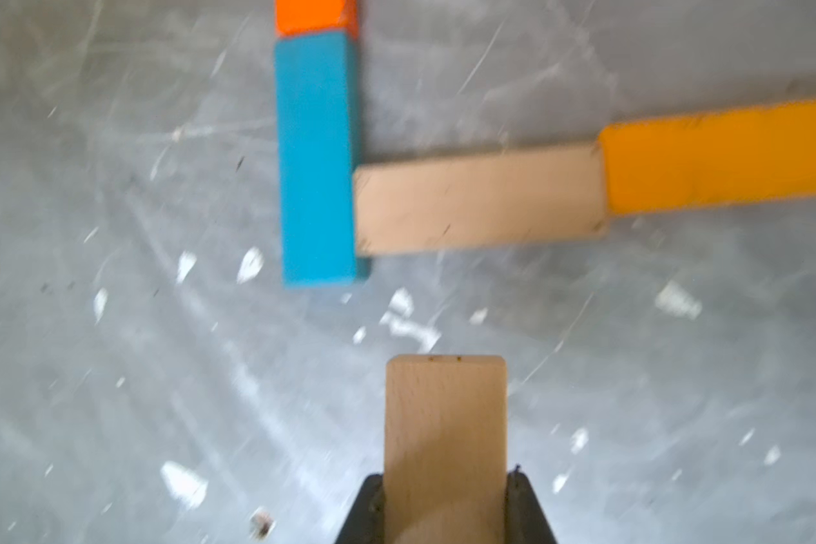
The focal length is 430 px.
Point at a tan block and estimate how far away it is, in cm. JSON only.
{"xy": [481, 201], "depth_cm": 15.5}
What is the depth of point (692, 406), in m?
0.157
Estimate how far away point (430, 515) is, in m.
0.084
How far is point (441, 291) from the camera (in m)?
0.173
